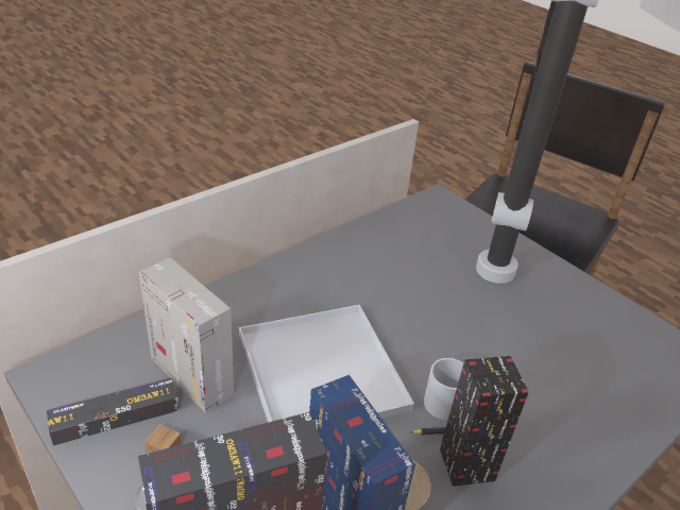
The distance of the box @ (358, 451) from the tray @ (319, 360) is about 0.408 m.
The depth of the tray @ (319, 360) is 1.215 m.
Of the surface at (218, 392) and the box @ (358, 451), the shallower in depth is the box @ (358, 451).
